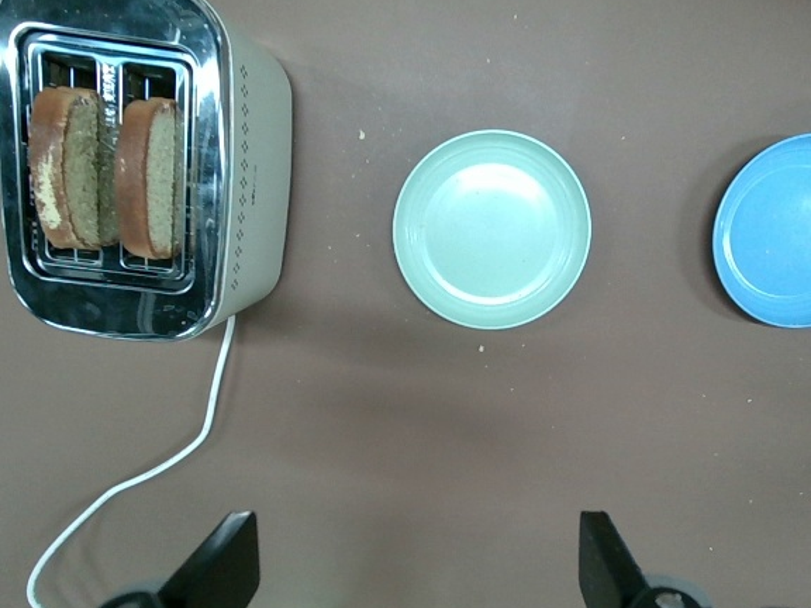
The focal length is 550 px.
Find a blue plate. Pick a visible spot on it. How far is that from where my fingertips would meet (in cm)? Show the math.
Where the fingertips would meet: at (421, 523), depth ~ 16.4 cm
Blue plate: at (804, 227), depth ~ 56.9 cm
Forward = object depth - fingertip depth = 56.9 - 16.4 = 40.5 cm
Right of the fingertips ~ 37.8 cm
Down from the fingertips ~ -15.7 cm
Straight-line distance = sqrt(forward**2 + right**2 + down**2) = sqrt(40.5**2 + 37.8**2 + (-15.7)**2) = 57.6 cm
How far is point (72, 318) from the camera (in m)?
0.40
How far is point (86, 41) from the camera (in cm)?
35.4
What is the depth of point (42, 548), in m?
0.63
